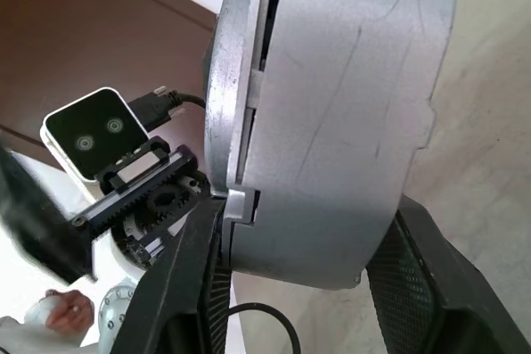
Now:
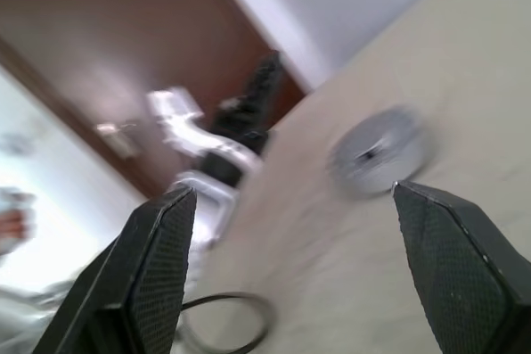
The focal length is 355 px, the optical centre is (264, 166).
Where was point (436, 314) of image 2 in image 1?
on the gripper
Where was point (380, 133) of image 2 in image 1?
hidden
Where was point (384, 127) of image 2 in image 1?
hidden
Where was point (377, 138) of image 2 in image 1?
hidden
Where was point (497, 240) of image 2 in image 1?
on the gripper
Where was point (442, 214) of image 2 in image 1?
on the gripper
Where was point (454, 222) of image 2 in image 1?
on the gripper
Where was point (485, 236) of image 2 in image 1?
on the gripper
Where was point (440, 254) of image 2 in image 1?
on the gripper
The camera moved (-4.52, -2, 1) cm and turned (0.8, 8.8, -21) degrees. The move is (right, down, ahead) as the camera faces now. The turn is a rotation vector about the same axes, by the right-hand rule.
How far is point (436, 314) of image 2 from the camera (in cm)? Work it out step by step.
In image 1: it moves with the camera, so can't triangulate
Estimated depth ≈ 8.0 cm
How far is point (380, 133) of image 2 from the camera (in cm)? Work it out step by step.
In image 1: hidden, so can't triangulate
Estimated depth ≈ 34.1 cm
